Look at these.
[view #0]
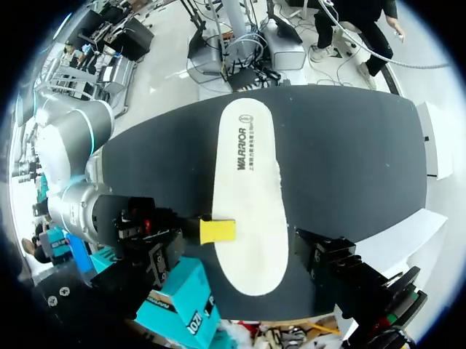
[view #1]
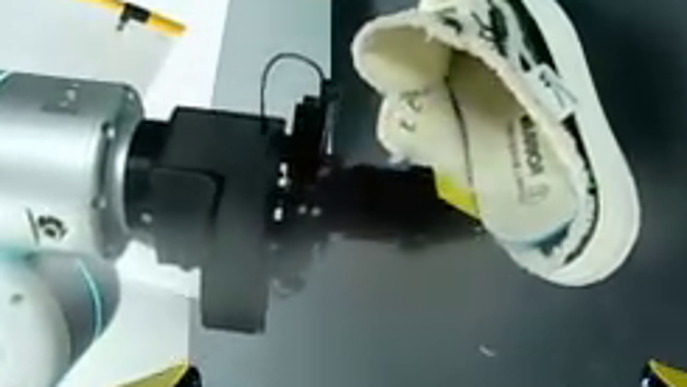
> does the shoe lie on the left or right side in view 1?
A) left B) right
B) right
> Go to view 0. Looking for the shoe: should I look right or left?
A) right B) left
A) right
